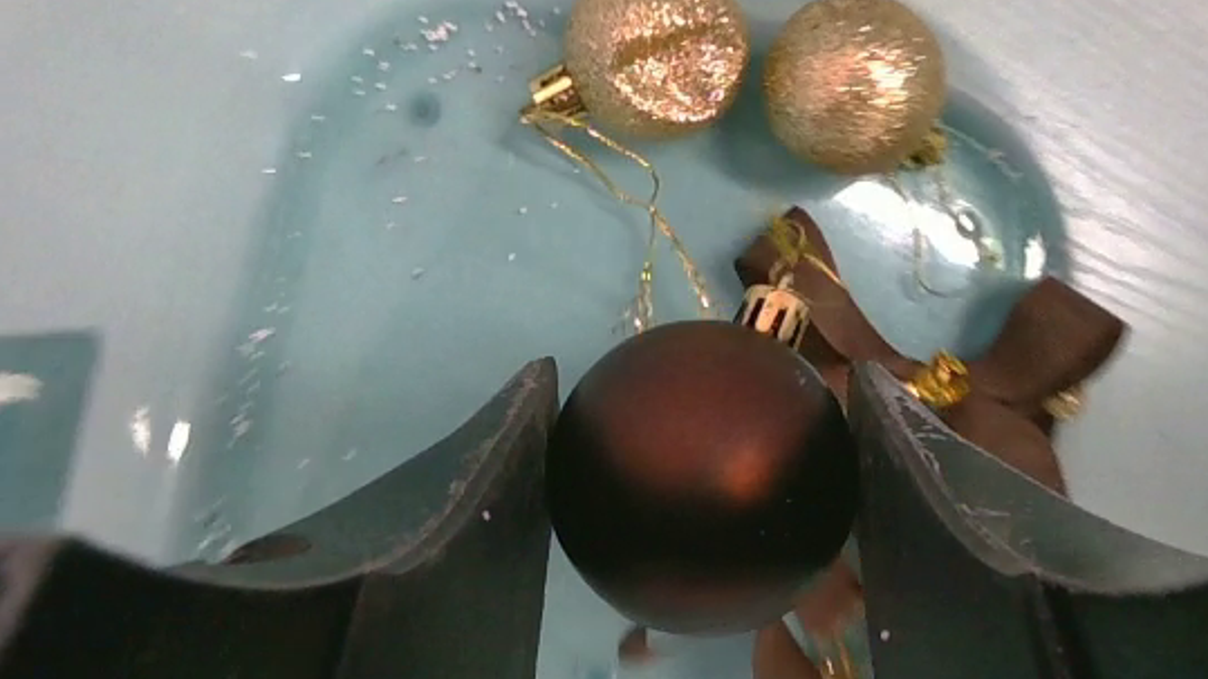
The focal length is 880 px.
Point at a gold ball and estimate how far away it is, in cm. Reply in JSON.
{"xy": [857, 63], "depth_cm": 17.4}
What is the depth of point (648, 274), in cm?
19.8
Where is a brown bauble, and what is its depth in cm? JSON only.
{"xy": [702, 467], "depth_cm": 11.9}
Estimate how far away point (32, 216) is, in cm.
17.8
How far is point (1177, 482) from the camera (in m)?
0.215
